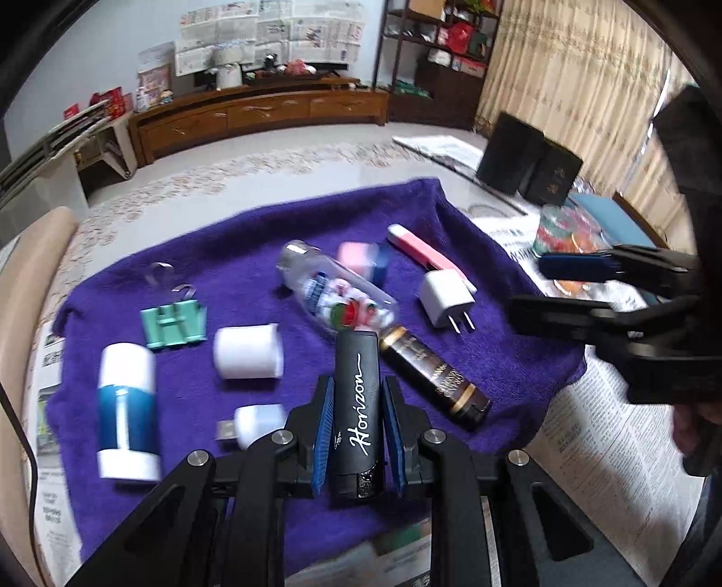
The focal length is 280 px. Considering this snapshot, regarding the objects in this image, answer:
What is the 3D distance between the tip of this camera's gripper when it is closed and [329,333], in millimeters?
44

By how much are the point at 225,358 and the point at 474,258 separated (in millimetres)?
193

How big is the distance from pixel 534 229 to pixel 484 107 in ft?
8.448

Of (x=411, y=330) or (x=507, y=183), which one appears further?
(x=507, y=183)

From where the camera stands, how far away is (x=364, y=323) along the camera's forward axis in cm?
14.6

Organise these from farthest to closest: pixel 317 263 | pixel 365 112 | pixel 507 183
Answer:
pixel 365 112 > pixel 507 183 > pixel 317 263

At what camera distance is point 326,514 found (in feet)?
0.347

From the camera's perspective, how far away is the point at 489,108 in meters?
1.808

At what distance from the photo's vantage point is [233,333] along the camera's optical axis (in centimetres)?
13.2

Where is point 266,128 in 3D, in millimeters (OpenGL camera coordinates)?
(-594, 1224, -1457)

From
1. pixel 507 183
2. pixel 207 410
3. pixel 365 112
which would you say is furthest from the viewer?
pixel 365 112

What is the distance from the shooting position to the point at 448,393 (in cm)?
14.1

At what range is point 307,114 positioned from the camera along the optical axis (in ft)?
4.888

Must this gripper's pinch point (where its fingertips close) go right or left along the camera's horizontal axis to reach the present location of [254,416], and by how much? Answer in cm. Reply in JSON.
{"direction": "left", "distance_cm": 4.6}

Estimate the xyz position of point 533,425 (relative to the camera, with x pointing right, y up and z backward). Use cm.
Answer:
(9.3, -5.9, -11.7)

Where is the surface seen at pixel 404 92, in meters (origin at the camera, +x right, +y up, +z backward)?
(0.370, 1.720, -1.622)

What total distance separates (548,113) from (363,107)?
1.481 metres

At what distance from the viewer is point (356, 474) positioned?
0.088 metres

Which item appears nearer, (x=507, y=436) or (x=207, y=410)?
(x=507, y=436)

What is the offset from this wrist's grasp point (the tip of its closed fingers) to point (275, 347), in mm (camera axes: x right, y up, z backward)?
(-40, 18, -3)

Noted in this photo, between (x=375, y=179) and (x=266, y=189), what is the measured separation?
0.129 meters

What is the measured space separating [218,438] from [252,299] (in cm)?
9.5

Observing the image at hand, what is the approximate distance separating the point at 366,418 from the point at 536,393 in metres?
0.095

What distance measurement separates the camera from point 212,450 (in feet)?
0.388

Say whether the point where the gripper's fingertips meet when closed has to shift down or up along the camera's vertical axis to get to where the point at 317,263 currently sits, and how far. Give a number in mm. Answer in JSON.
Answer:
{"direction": "up", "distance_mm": 65}

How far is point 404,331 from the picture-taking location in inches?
6.42

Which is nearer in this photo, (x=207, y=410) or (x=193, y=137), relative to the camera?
(x=207, y=410)
